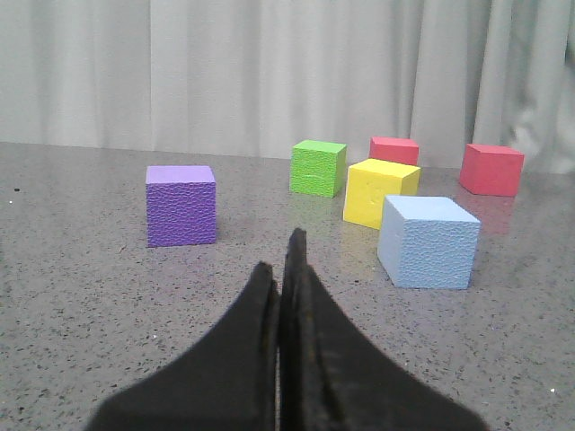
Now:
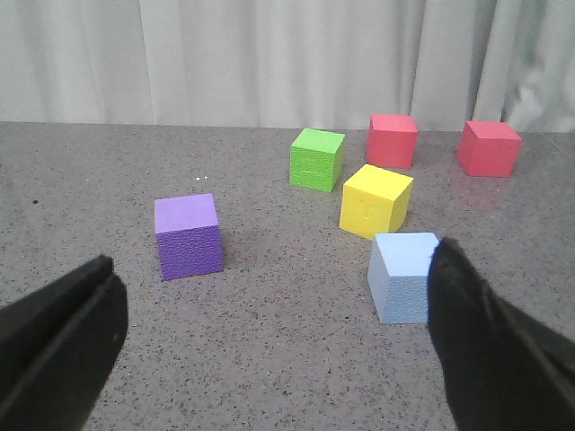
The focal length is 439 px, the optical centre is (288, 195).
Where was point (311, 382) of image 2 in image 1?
hidden
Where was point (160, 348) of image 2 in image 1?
[139, 296]
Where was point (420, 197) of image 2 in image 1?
hidden
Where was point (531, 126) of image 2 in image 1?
[529, 165]
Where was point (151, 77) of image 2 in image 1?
[154, 100]
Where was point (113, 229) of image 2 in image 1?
[98, 210]
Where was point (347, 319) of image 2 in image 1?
[357, 282]
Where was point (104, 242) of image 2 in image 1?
[86, 219]
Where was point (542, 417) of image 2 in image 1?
on the gripper
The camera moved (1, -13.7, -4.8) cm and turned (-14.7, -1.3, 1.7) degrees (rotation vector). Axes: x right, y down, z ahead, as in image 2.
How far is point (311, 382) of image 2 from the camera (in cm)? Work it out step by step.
Match in image 1: hidden, so can't triangulate
Estimated depth ≈ 35.1 cm
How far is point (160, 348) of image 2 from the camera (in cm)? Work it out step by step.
Match in image 1: (139, 296)
Lens distortion: small
Corrected for the turn = (139, 296) rotated by (14.7, 1.3, -1.7) degrees = (155, 185)
Shift in y = 185 - 348 = -163 px
Pixels from centre = 185 - 195 = -10 px
Depth = (focal length × move down - pixels from centre × move ahead) / shift = (439 × (-13.7) - (-10) × (-4.8)) / (-163) = (-6014.3 - 48) / (-163) = -6062.3 / (-163) = 37.2 cm
